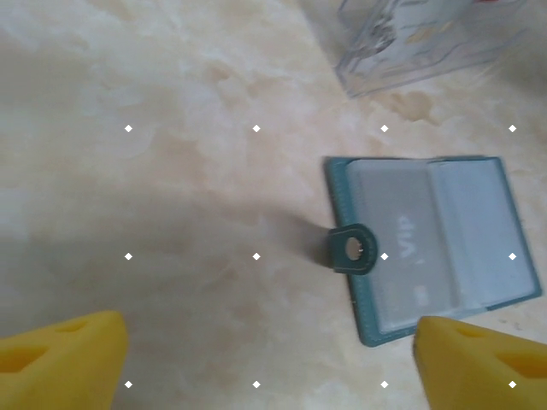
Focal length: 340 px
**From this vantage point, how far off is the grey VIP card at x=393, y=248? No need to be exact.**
Depth: 19 cm.

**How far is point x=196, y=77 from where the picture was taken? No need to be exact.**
Estimated at 18 cm.

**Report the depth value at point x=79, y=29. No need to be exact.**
Approximately 16 cm.

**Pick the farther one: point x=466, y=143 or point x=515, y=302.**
Point x=466, y=143, I'd say.

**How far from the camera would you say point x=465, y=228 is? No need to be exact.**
It's roughly 21 cm from the lens.

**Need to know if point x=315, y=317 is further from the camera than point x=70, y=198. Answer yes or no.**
yes

